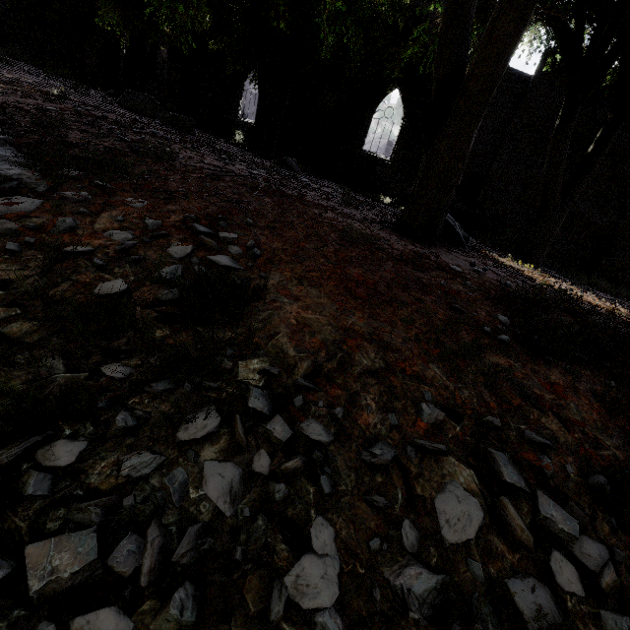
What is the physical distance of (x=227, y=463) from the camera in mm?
1154

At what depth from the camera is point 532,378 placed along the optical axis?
6.47 feet

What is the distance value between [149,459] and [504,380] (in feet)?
5.97

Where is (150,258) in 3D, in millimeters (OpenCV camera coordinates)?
(-1073, -368, 2051)

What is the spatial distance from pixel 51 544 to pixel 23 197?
7.95 feet

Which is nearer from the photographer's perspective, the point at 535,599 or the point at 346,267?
the point at 535,599

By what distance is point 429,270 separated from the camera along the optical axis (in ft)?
9.77

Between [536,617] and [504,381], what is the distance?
1155 millimetres

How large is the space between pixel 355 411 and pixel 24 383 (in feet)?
4.48

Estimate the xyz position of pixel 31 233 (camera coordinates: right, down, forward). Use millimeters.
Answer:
(-1798, -514, 1994)

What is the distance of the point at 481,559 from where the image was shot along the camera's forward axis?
1.12 metres

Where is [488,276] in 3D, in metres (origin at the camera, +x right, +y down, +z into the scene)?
(1.88, -0.42, 3.41)

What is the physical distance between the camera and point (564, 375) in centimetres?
208

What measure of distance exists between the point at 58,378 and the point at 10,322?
45cm

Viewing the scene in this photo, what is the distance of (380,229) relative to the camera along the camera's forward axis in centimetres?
380

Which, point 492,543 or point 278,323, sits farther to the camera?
point 278,323

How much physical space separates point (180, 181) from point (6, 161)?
1292 millimetres

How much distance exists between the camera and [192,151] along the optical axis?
4.66 meters

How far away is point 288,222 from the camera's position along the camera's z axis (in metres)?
3.01

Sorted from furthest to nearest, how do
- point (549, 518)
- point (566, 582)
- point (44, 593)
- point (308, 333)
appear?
point (308, 333), point (549, 518), point (566, 582), point (44, 593)

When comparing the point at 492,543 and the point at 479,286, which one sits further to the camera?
the point at 479,286

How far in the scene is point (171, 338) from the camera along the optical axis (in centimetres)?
147

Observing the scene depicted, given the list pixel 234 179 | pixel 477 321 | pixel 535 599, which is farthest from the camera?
pixel 234 179
